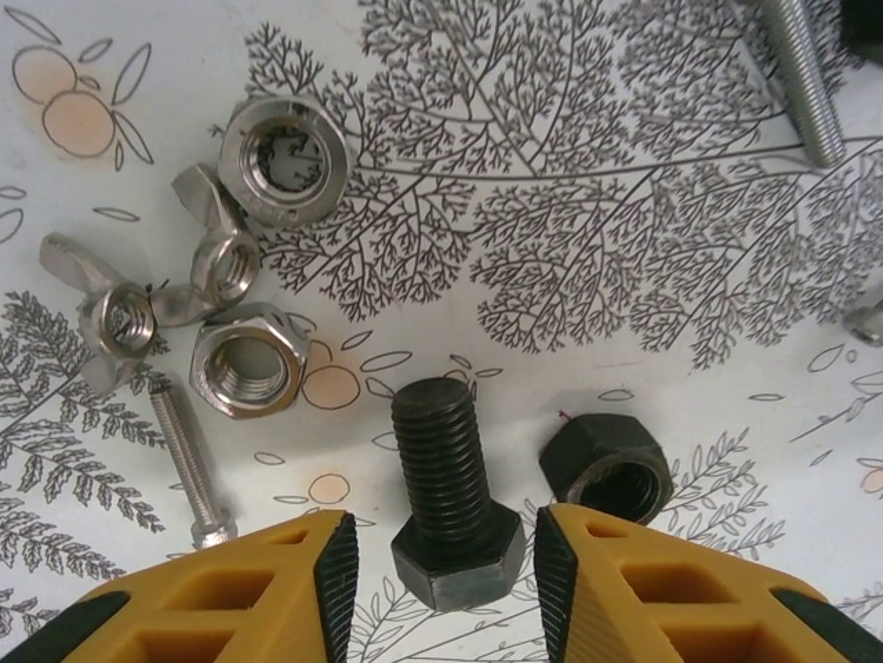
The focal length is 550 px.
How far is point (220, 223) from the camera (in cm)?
8.5
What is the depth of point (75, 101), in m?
0.082
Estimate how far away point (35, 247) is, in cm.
9.0
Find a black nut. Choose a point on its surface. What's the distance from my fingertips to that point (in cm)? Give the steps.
Where the fingertips would meet: at (446, 534), depth ~ 9.3 cm
Black nut: at (602, 463), depth ~ 10.5 cm
Ahead = object depth - fingertip depth = 10.5 - 9.3 = 1.2 cm
Right of the fingertips ~ 3.1 cm
Down from the fingertips ~ -0.9 cm
Straight-line distance = sqrt(ahead**2 + right**2 + down**2) = sqrt(1.2**2 + 3.1**2 + (-0.9)**2) = 3.4 cm
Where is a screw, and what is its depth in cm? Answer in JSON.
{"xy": [814, 113], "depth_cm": 9.4}
